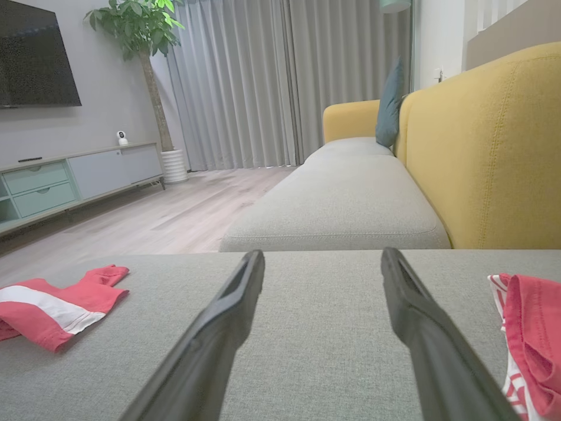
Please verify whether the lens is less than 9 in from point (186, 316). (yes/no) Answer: No
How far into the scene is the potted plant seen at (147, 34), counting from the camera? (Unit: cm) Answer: The potted plant seen at (147, 34) has a depth from the camera of 323.8 cm.
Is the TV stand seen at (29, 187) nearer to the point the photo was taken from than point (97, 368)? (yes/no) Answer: No
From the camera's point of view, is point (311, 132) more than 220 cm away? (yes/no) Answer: Yes
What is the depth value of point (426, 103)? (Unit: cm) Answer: From where the picture was taken, point (426, 103) is about 99.3 cm away.
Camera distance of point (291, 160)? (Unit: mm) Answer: Point (291, 160) lies at roughly 3936 mm from the camera.
